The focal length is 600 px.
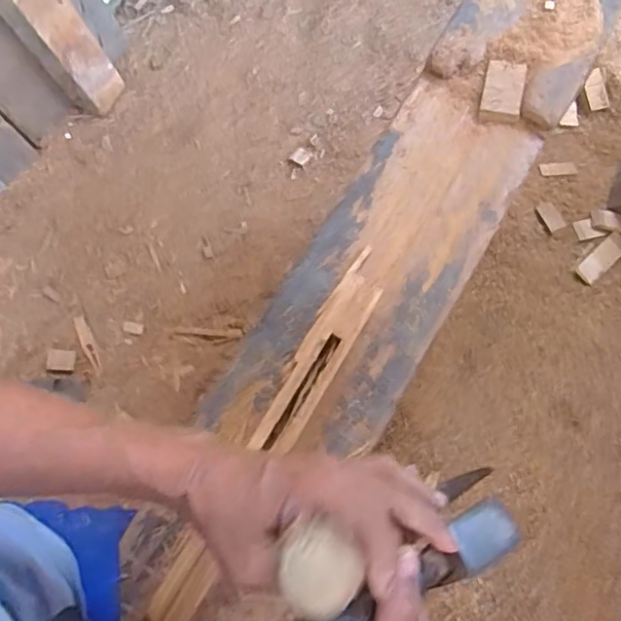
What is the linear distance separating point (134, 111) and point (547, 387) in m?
1.185

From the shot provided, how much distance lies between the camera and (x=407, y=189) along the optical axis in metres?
0.707

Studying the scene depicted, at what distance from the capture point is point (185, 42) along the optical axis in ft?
5.145

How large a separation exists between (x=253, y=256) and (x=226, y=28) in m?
0.675

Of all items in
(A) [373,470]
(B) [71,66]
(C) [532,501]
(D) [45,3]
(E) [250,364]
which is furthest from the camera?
(B) [71,66]

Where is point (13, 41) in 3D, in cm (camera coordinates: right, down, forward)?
(-63.7, -58.2, 128.8)

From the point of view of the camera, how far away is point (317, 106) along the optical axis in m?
1.535

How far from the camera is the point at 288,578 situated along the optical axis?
0.346 m

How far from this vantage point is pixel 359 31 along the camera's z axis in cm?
159.9

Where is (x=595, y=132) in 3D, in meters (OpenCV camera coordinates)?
(0.725, -0.453, 1.435)

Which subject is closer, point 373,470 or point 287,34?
point 373,470

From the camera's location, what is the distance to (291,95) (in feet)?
5.075

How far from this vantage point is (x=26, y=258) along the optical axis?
1.423 meters

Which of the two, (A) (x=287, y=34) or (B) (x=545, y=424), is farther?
(A) (x=287, y=34)

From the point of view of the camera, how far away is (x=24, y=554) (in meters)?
0.536

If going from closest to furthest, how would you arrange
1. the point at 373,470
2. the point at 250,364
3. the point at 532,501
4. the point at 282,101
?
1. the point at 373,470
2. the point at 250,364
3. the point at 532,501
4. the point at 282,101

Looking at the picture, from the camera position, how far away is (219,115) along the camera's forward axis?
4.979 ft

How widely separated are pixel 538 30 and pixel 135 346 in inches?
41.30

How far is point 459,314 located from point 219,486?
0.872m

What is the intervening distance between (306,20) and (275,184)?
52.4 centimetres

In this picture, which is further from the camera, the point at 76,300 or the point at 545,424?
the point at 76,300

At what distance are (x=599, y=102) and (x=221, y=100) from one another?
985 millimetres

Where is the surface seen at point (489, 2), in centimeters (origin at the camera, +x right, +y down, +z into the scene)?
(23.3, -40.0, 72.7)
